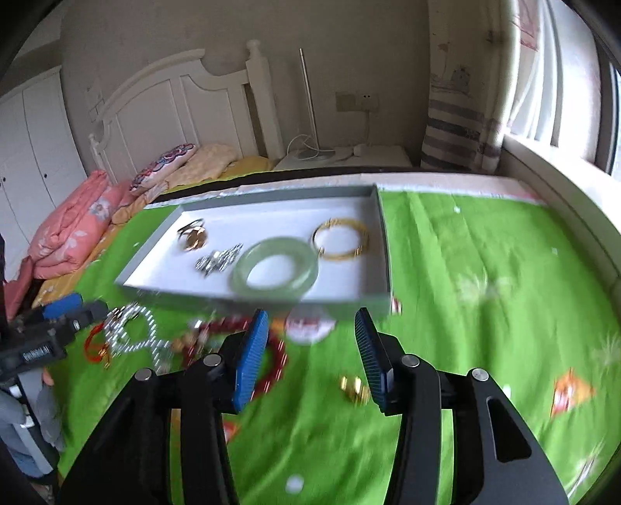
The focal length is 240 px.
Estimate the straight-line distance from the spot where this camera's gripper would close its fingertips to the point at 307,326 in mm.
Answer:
51

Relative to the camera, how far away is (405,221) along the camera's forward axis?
0.256m

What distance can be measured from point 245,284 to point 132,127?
1.521 m

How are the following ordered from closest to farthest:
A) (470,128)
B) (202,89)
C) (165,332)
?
(165,332) → (470,128) → (202,89)

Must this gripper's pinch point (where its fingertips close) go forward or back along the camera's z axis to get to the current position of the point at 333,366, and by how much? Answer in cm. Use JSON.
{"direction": "forward", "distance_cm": 2.1}

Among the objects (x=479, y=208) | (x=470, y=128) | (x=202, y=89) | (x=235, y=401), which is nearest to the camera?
(x=235, y=401)

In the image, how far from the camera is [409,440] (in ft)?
0.137

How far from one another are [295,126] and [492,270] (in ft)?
3.210

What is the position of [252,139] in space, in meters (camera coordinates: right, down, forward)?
(-0.274, -0.537, 0.981)

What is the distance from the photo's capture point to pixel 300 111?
883mm

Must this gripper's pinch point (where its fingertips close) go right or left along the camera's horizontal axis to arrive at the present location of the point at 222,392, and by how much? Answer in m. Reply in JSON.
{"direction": "left", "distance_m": 0.030}

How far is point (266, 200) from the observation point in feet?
0.996

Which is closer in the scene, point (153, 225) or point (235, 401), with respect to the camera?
point (235, 401)

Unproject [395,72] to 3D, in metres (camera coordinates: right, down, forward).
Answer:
(0.326, -0.722, 0.692)

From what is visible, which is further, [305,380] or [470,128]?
[470,128]

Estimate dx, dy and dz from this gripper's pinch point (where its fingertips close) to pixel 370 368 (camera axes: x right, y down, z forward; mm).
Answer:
(21, 6, -47)

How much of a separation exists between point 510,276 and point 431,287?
90 millimetres

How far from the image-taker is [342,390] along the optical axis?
0.445 feet

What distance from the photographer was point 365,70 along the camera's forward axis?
714mm

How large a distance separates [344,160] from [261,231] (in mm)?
641

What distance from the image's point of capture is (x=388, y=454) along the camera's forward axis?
97mm

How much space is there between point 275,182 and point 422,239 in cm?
26.2

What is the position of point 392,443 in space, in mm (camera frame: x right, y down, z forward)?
(47, 108, 102)

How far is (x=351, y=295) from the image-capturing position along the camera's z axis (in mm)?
192

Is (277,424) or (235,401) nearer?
(235,401)

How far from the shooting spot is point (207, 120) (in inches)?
36.65

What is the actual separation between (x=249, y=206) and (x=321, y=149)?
76.0 centimetres
